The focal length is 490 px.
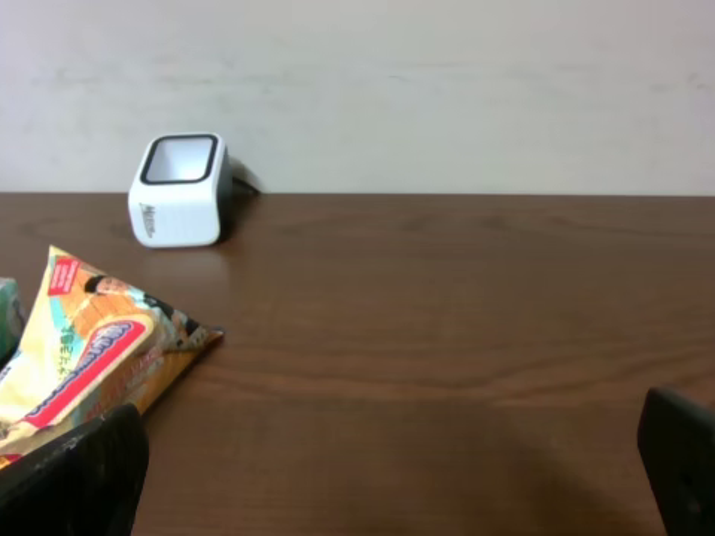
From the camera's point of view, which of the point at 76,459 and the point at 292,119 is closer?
the point at 76,459

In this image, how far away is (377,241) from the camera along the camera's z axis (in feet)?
1.66

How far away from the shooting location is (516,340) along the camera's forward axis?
36.6 cm

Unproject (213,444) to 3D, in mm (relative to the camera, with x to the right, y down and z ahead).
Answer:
(-87, 107, 298)

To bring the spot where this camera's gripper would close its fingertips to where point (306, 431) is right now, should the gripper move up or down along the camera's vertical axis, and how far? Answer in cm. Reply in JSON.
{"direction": "down", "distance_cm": 6.7}

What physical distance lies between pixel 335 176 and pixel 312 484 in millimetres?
410

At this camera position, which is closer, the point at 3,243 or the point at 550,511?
the point at 550,511

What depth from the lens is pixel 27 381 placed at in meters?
0.31

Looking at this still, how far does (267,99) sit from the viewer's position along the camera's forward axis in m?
0.56

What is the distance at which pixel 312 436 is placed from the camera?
0.30 m

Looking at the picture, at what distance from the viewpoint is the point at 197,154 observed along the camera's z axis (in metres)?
0.52

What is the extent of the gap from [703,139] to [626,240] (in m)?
0.18

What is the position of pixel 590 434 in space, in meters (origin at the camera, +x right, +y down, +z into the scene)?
(0.143, 0.102, 0.288)

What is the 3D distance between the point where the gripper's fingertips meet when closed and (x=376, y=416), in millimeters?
224

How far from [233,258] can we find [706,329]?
42.2 centimetres

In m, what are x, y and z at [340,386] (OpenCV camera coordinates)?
(-0.011, 0.081, 0.334)

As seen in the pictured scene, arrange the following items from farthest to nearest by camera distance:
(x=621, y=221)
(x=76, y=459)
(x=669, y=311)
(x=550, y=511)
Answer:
(x=621, y=221)
(x=669, y=311)
(x=550, y=511)
(x=76, y=459)

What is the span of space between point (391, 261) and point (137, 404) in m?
0.26

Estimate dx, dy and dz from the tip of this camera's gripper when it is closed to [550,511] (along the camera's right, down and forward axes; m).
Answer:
(0.097, 0.094, 0.153)

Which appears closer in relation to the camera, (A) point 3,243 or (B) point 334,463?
(B) point 334,463

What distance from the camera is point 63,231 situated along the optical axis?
22.01 inches

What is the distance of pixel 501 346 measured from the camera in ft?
1.18

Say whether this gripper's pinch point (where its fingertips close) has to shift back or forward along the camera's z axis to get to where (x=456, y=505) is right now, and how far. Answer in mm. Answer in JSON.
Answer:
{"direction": "forward", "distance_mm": 160}

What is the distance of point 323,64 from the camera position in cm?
53.6

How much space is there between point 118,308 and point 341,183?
34.7cm

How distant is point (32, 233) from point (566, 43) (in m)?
0.62

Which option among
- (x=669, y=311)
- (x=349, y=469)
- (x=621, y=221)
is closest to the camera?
(x=349, y=469)
